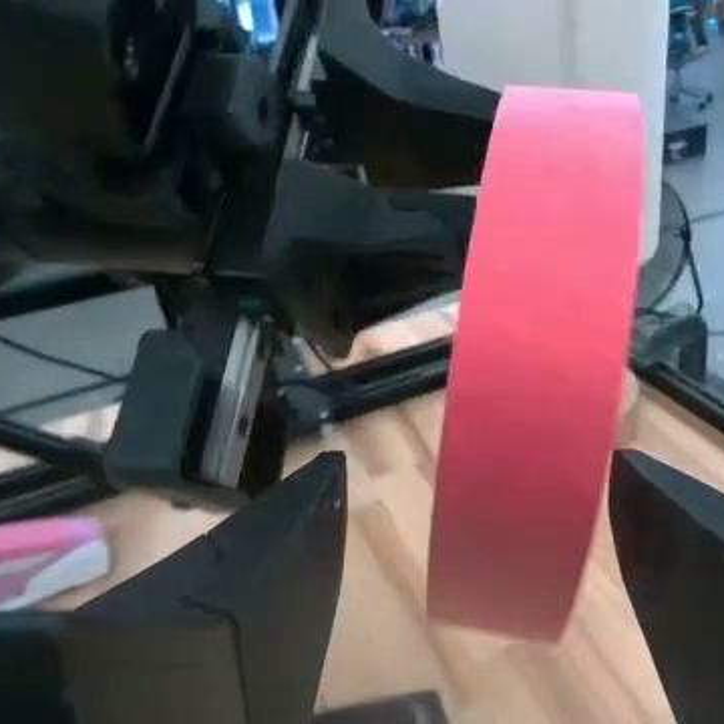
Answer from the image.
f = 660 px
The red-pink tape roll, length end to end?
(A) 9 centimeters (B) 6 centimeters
A

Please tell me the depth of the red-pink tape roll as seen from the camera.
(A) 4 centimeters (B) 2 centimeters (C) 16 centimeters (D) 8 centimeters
D

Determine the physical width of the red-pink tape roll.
2 centimeters

